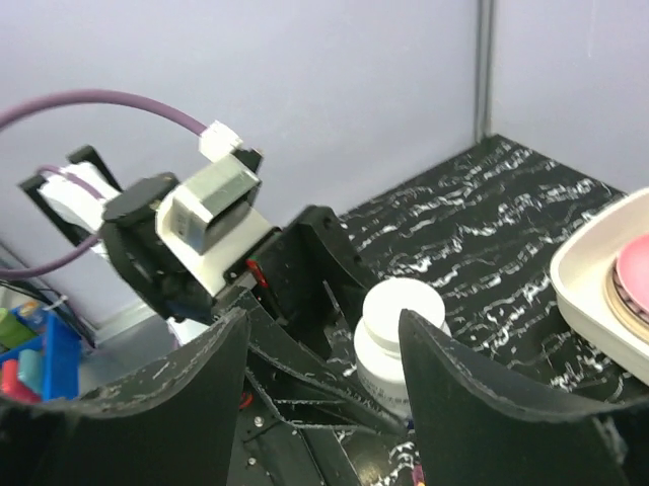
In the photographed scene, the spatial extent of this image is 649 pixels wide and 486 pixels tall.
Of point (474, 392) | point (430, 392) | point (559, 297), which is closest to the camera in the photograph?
point (474, 392)

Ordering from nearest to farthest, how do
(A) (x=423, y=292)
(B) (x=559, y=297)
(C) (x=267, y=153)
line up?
1. (A) (x=423, y=292)
2. (B) (x=559, y=297)
3. (C) (x=267, y=153)

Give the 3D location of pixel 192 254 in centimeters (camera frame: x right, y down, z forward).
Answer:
(-7.5, 0.4, 22.0)

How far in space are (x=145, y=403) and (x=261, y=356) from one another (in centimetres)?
14.6

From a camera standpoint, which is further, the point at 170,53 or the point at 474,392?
the point at 170,53

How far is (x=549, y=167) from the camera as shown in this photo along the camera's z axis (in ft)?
2.742

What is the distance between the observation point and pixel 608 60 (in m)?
0.676

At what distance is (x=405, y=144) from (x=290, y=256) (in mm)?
757

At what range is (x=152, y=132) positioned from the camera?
0.681m

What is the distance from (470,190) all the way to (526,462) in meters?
0.841

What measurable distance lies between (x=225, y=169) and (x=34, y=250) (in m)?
0.691

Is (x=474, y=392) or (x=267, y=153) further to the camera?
(x=267, y=153)

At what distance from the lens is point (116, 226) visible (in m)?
0.258

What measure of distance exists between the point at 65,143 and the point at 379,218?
0.583 metres

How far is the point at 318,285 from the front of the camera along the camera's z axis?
0.889ft

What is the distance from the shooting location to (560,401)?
0.065 meters

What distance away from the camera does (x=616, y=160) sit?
2.481ft

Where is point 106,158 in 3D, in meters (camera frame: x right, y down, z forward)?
(-0.378, -0.152, 0.672)

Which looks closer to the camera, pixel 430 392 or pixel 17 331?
pixel 430 392

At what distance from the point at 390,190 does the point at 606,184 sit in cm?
42.6

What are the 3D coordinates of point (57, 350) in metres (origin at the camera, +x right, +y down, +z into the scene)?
(-0.465, 0.178, 0.673)

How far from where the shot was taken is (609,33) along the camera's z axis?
0.654m

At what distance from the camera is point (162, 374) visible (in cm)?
8.4
